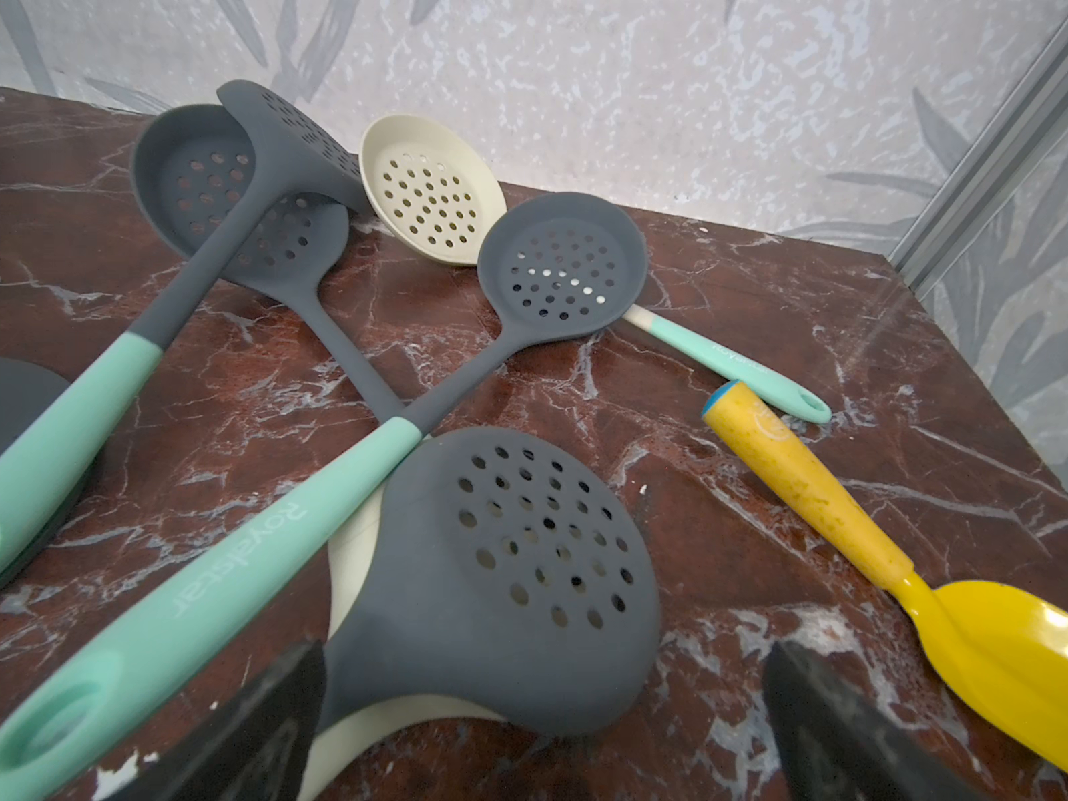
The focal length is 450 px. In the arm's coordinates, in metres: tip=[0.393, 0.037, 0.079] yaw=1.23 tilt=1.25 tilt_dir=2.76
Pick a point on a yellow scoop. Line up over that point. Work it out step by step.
Yellow scoop: pixel (1060, 685)
Where the gripper would land: (530, 694)
Offset right in the image ~ 0.192 m
Offset up in the image ~ 0.018 m
Image right, in the arm's axes = (cos(yaw), sin(yaw)) = (cos(1.23), sin(1.23)) = (0.334, 0.942)
Image up, in the arm's axes = (-sin(yaw), cos(yaw)) = (-0.942, 0.334)
Move = offset right * image right + offset up * image up = 0.192 * (0.334, 0.942) + 0.018 * (-0.942, 0.334) = (0.047, 0.187) m
Target = tip + move = (0.393, 0.037) + (0.047, 0.187) = (0.440, 0.224) m
Length of the move = sqrt(0.047**2 + 0.187**2) = 0.193 m
Already lined up (within 0.02 m)? 0.193 >= 0.02, so no
